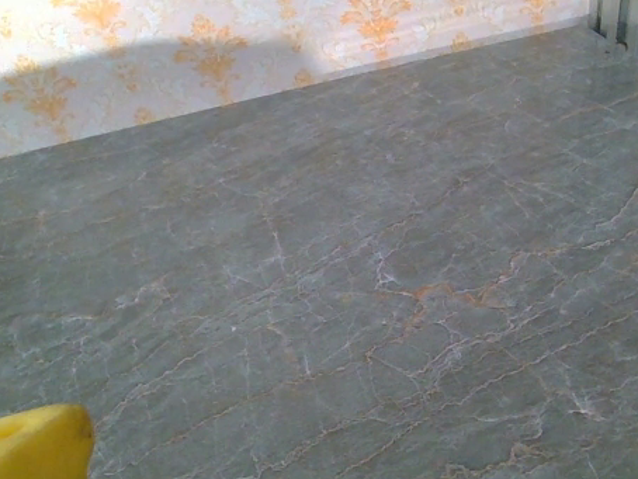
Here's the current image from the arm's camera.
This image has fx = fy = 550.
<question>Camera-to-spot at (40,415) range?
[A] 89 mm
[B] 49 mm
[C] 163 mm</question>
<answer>[A] 89 mm</answer>
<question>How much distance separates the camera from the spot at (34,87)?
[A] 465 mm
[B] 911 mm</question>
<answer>[A] 465 mm</answer>
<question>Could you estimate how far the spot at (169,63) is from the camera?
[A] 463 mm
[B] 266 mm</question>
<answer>[A] 463 mm</answer>
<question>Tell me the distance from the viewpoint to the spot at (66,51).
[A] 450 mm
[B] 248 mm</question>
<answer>[A] 450 mm</answer>
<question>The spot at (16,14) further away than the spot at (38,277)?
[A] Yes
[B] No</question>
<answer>[A] Yes</answer>
